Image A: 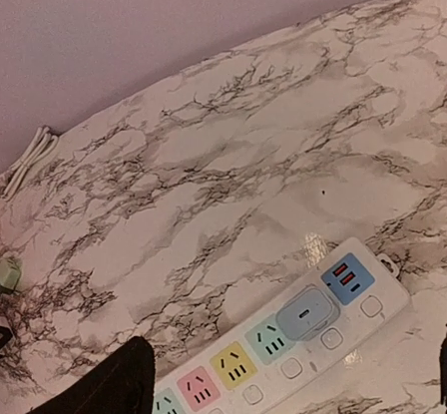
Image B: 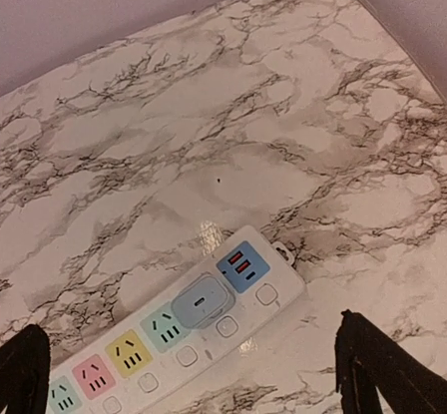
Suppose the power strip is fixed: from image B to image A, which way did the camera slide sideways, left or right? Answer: left
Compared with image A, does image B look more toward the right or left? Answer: right
